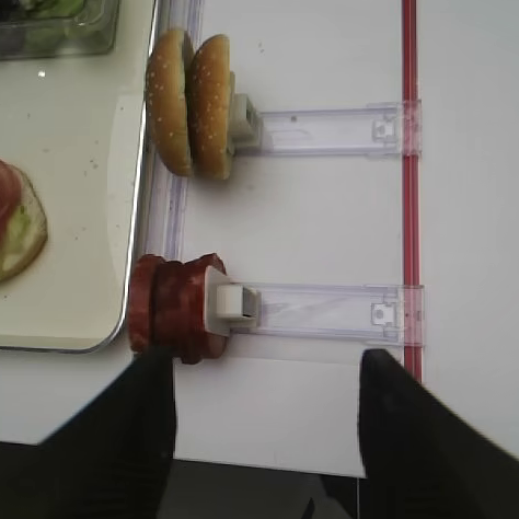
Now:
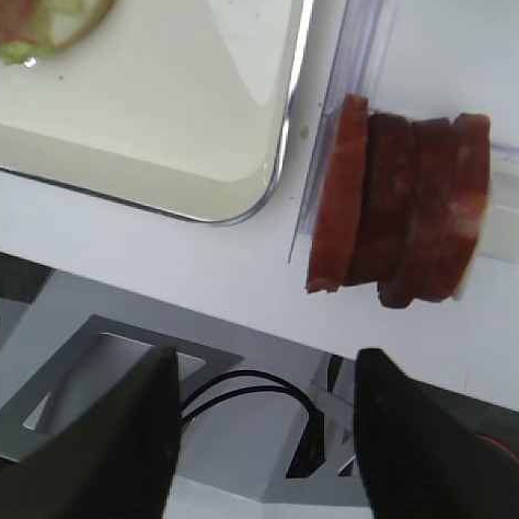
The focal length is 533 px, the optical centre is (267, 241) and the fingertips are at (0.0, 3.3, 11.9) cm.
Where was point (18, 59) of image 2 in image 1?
out of view
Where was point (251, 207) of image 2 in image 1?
[111, 333]
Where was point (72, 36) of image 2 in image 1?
[14, 266]
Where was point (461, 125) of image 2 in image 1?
[200, 259]
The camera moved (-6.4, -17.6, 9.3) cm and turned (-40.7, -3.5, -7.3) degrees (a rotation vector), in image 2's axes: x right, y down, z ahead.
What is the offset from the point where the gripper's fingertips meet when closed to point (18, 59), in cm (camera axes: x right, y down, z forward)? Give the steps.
In image 1: out of view, so can't triangulate
Estimated depth ≈ 21.0 cm
Right of the camera = (x - centre x) × depth / focal length = (18 - 267) × 21.0 / 533 = -9.8 cm
Down from the camera = (y - centre y) × depth / focal length = (59 - 241) × 21.0 / 533 = -7.2 cm
Offset = (right, down, depth) - fingertips = (-9.8, -7.2, 21.0) - (0.0, 3.3, 11.9) = (-9.8, -10.5, 9.1) cm
Between the fingers? no
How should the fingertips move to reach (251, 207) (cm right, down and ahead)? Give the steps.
In image 1: (111, 333)
Lens distortion: small
Corrected for the turn = (111, 333) rotated by (40.7, 3.5, 7.3) degrees = (141, -99)
Shift in y = -99 - 207 = -306 px
Pixels from centre = -99 - 241 = -340 px
Depth = (focal length × move down - pixels from centre × move ahead) / shift = (533 × (-17.6) - (-340) × 9.3) / (-306) = (-9380.8 - (-3162)) / (-306) = -6218.8 / (-306) = 20.3 cm
Right of the camera = (x - centre x) × depth / focal length = (251 - 267) × 20.3 / 533 = -0.6 cm
Down from the camera = (y - centre y) × depth / focal length = (207 - 241) × 20.3 / 533 = -1.3 cm
Offset = (right, down, depth) - fingertips = (-0.6, -1.3, 20.3) - (0.0, 3.3, 11.9) = (-0.6, -4.6, 8.4) cm
Between the fingers? no
